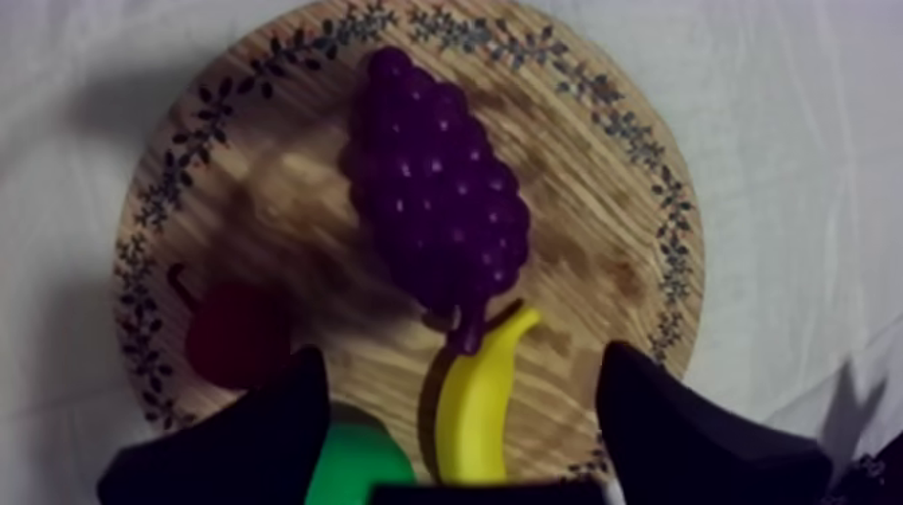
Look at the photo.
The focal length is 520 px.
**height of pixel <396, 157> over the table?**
~4.5 centimetres

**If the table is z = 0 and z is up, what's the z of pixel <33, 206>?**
~0.0 centimetres

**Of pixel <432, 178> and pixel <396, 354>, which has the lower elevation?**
Pixel <396, 354>

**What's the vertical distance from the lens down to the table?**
~25.5 centimetres

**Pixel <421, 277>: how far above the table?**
~4.7 centimetres

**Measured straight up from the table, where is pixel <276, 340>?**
~3.8 centimetres

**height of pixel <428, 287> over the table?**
~4.6 centimetres

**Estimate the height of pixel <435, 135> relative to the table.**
~4.5 centimetres

